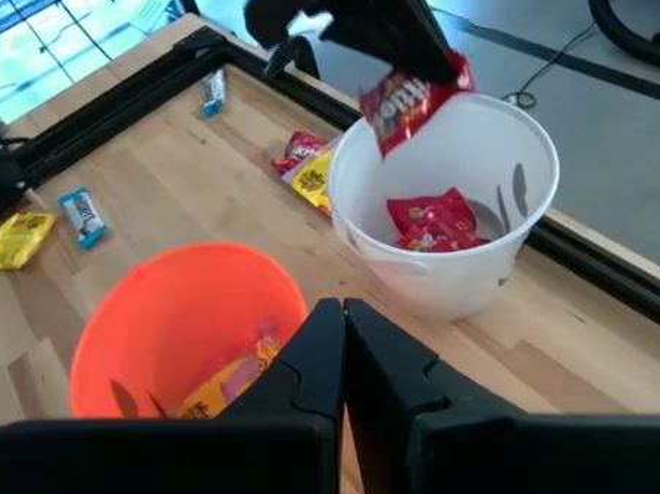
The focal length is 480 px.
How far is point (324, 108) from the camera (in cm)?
54.0
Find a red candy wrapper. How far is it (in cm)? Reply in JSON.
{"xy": [412, 103], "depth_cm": 28.4}
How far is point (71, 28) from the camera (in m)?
2.914
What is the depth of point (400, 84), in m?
0.283
